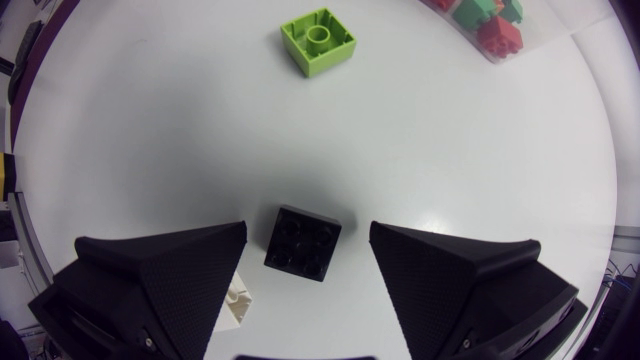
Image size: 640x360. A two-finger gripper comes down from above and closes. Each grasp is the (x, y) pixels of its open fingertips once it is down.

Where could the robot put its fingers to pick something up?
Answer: [[255, 224], [349, 253]]

